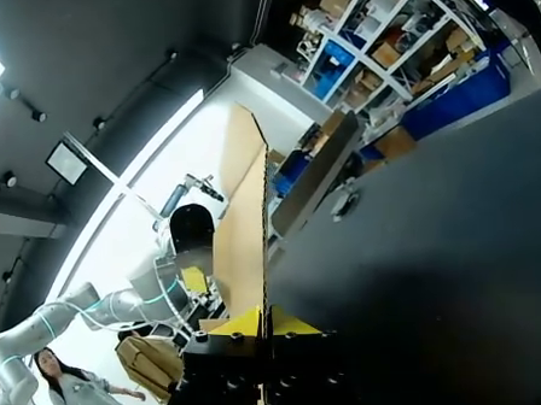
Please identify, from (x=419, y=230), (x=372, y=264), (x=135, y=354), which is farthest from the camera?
(x=135, y=354)

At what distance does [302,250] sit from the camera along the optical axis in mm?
684

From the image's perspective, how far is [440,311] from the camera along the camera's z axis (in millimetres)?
172

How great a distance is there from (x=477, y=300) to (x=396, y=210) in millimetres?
246

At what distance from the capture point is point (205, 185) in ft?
6.337

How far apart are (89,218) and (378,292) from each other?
3742mm

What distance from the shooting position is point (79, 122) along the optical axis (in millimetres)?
2578

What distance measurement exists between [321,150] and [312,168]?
19.0 centimetres

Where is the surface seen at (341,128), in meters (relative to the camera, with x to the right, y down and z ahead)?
(0.636, -0.678, 2.179)

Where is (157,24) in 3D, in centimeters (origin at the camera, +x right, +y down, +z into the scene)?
(-145.7, -237.5, 249.8)

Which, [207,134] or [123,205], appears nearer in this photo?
[123,205]

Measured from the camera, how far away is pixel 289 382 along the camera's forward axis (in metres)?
0.061

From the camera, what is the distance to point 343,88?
316.8 cm

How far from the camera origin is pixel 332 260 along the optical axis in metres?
0.466

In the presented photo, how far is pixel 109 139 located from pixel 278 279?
3.663 metres

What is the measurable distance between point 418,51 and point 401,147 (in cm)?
151.0

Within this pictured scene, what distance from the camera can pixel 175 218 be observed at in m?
0.353

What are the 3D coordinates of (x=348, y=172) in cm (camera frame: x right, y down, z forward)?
(95.8, -37.3, 303.0)

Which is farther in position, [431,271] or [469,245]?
[431,271]

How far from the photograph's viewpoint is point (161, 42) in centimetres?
285.4

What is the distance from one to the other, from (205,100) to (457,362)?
161.04 inches

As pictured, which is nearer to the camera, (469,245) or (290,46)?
(469,245)

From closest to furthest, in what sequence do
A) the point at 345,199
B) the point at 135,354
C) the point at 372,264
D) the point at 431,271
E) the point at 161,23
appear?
the point at 431,271 → the point at 372,264 → the point at 345,199 → the point at 135,354 → the point at 161,23
